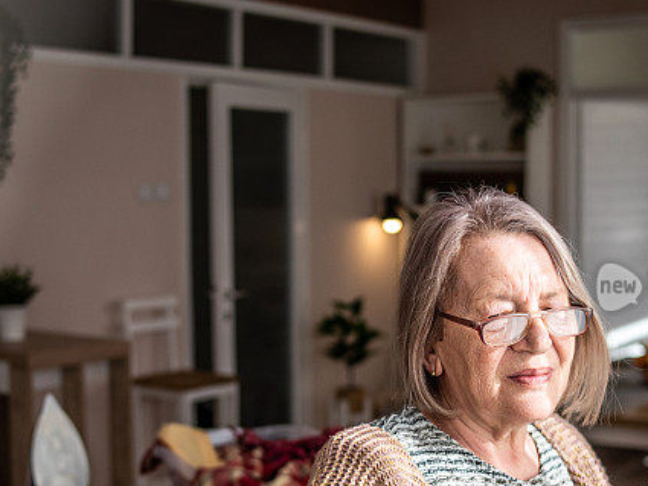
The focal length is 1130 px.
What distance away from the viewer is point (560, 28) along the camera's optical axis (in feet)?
22.4

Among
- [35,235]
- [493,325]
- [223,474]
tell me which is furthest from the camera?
[35,235]

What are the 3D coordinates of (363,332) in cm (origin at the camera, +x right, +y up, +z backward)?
(24, -54, -677)

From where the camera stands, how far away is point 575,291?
1.56 metres

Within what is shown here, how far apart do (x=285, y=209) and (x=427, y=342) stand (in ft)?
16.5

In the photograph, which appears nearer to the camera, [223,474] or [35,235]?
[223,474]

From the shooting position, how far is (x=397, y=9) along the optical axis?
7263 millimetres

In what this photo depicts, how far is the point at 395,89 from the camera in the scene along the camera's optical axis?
24.0ft

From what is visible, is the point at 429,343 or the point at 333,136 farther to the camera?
the point at 333,136

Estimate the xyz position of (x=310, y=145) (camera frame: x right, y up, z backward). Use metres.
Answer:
(-0.08, 0.57, -6.66)

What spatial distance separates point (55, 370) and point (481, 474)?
3.42 metres

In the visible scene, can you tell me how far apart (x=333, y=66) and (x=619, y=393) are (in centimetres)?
255

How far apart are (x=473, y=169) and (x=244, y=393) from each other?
209cm

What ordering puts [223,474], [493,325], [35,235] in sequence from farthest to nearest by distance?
1. [35,235]
2. [223,474]
3. [493,325]

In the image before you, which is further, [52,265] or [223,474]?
[52,265]

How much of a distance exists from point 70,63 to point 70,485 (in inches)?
93.5

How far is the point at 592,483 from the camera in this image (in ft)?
5.43

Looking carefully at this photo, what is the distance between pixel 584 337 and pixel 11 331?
10.8 feet

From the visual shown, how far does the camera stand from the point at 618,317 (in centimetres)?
631

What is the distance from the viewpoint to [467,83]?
726cm

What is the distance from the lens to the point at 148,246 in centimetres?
560

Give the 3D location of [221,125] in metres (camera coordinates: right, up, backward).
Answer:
(-0.54, 0.62, -6.03)

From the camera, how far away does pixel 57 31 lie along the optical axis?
17.0ft
